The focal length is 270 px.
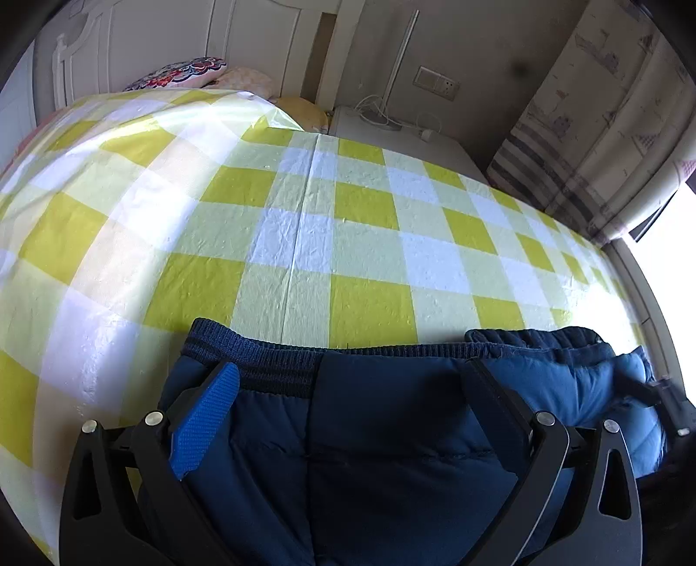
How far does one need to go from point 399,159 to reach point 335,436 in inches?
11.86

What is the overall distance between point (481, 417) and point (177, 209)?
22.7 cm

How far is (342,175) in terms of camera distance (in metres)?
0.247

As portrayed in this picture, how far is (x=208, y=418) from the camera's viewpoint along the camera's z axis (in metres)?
0.081

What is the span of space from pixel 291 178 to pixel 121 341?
0.616 feet

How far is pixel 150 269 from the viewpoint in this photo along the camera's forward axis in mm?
138

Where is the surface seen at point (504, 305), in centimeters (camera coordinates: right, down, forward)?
(13.1, 1.6, 20.4)

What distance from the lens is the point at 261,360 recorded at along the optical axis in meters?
0.122

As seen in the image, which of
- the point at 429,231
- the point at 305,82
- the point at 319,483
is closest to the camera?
the point at 319,483

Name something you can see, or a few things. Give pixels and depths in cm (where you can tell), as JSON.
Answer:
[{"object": "white side cabinet", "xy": [391, 135], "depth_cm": 73.7}, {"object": "patterned pillow", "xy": [182, 73]}, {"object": "curtain", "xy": [600, 122]}, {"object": "yellow cushion", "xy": [304, 113], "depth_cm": 68.4}, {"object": "white headboard", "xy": [152, 34]}, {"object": "dark blue padded jacket", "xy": [383, 435], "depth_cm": 11.4}]

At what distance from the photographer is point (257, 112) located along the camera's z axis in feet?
0.834

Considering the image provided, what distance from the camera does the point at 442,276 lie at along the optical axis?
202mm

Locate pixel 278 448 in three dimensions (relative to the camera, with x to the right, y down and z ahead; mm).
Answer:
(-34, 75, 107)

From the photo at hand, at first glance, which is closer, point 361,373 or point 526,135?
point 361,373

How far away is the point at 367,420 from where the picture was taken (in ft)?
0.381

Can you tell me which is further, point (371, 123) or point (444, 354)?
point (371, 123)

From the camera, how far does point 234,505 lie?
83 mm

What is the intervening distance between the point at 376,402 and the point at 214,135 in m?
0.268
